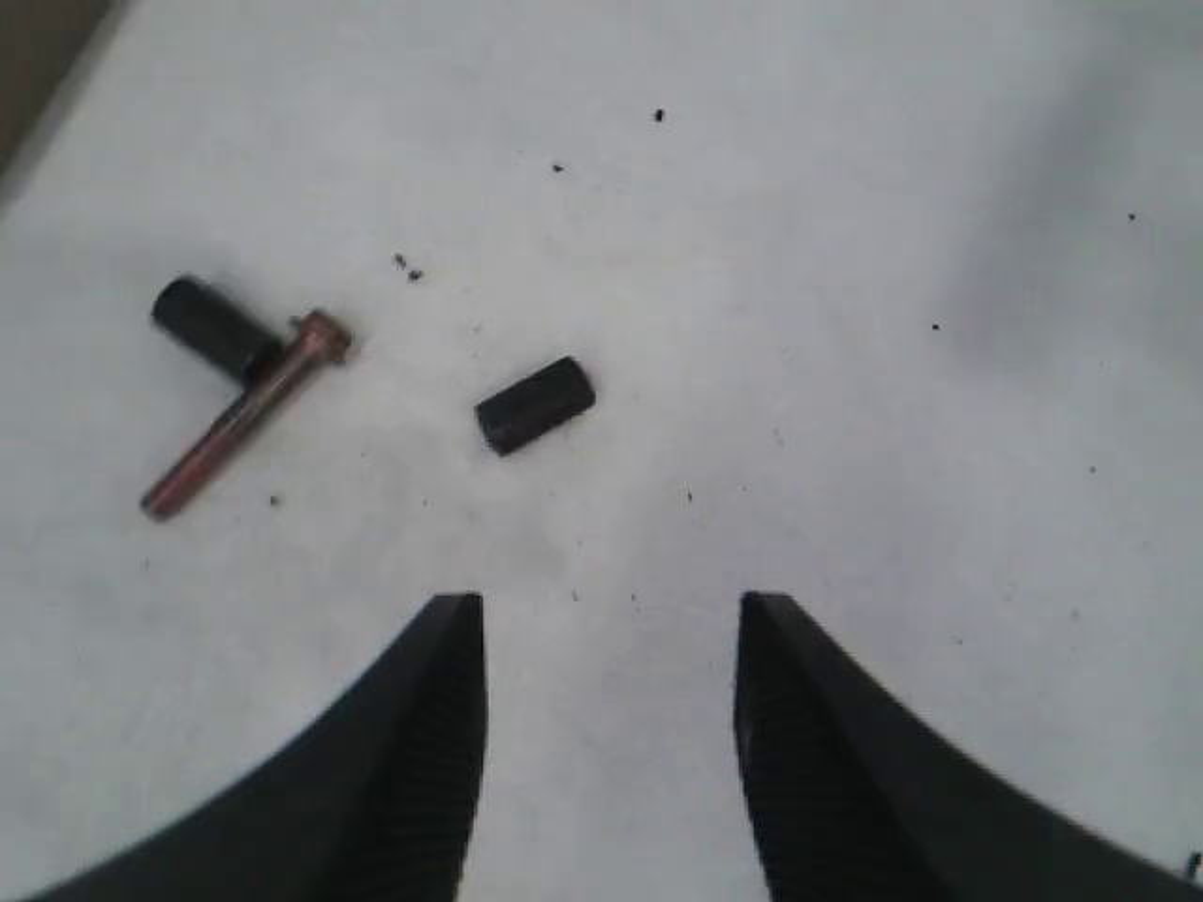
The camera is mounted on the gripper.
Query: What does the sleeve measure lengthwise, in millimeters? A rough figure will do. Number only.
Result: 36
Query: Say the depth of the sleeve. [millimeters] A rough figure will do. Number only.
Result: 266
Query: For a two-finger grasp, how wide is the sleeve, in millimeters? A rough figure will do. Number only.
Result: 19
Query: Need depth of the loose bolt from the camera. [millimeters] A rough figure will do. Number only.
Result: 263
